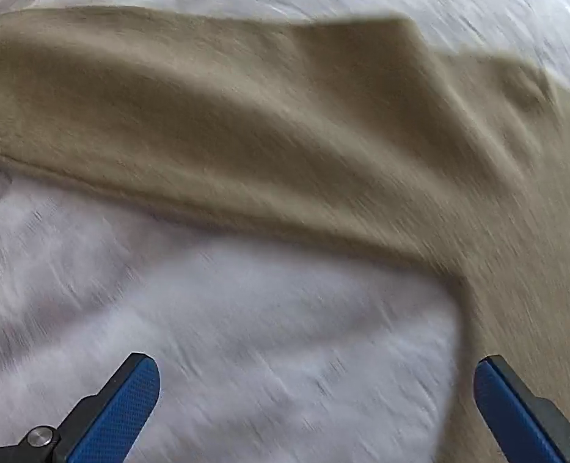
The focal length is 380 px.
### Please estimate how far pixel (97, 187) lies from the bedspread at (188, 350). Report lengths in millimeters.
Approximately 94 millimeters

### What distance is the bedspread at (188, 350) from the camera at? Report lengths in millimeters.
Approximately 164 millimeters

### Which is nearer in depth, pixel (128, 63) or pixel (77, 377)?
Pixel (77, 377)

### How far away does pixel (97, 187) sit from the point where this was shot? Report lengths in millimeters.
Approximately 177 millimeters

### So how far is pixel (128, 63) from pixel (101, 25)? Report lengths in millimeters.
Approximately 46 millimeters

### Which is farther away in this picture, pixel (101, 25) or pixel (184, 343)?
Pixel (101, 25)

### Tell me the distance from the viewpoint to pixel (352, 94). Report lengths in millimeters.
Approximately 202 millimeters

